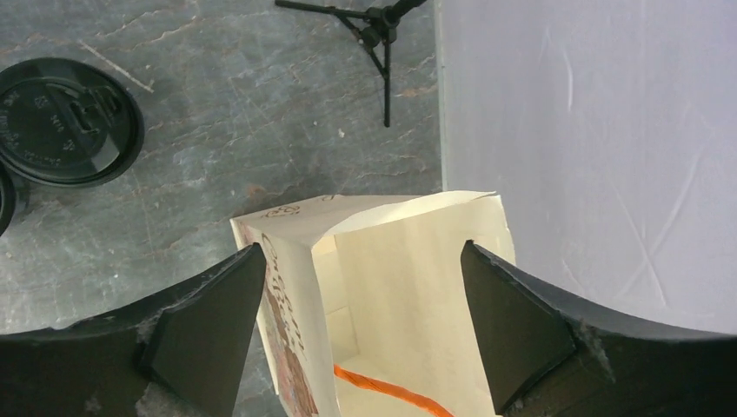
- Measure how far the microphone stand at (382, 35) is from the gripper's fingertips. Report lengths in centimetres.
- 33.0 centimetres
